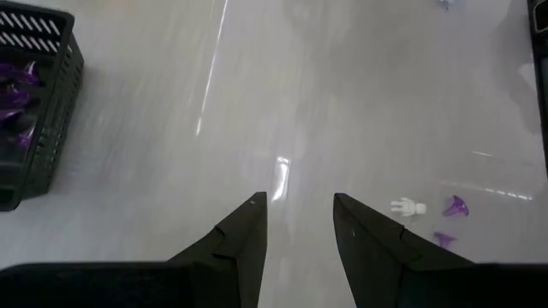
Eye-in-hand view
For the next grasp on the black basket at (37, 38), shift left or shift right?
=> left
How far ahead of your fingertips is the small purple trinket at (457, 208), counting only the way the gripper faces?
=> 163 mm
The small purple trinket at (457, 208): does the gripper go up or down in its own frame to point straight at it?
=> down
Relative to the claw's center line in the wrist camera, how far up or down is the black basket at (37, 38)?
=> up 71 mm
